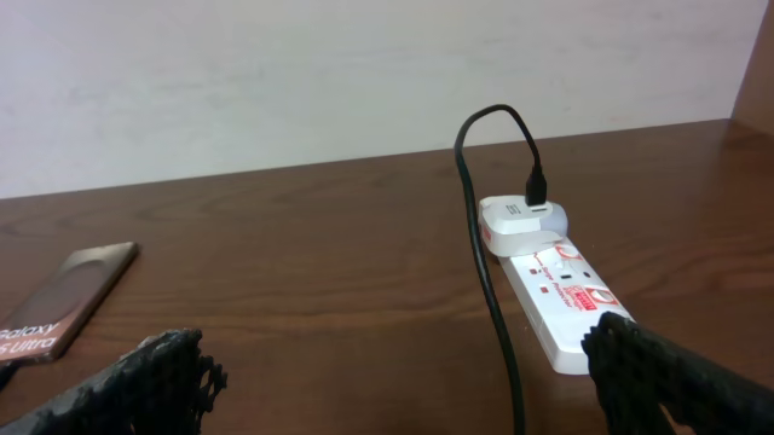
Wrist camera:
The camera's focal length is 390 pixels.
the phone at (61, 301) sideways distance from gripper ... Left 0.313m.
range to the phone at (61, 301) ... 0.375m.
gripper advance to level with the white adapter at (520, 224) ... 0.226m.
the socket at (569, 296) lateral side ... Right.
the white adapter at (520, 224) left-right relation to gripper ... Right.
